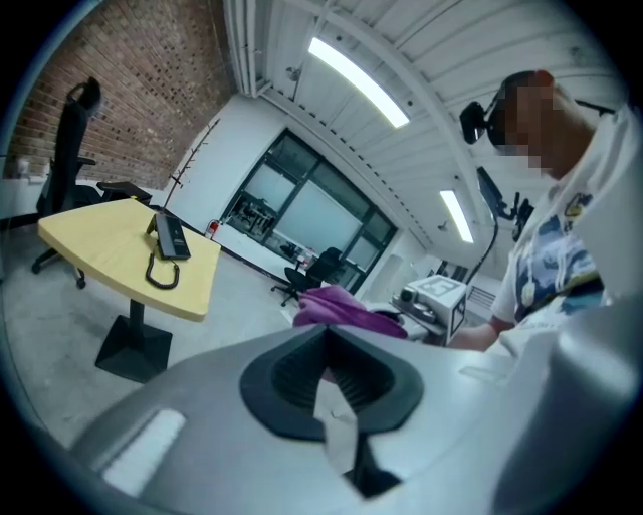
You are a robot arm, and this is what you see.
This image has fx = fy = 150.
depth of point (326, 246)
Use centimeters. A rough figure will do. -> 326
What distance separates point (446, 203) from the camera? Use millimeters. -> 1634
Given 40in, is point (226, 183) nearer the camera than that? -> no
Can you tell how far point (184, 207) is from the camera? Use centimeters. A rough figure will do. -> 197
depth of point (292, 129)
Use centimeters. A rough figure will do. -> 239
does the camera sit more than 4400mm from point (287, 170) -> no
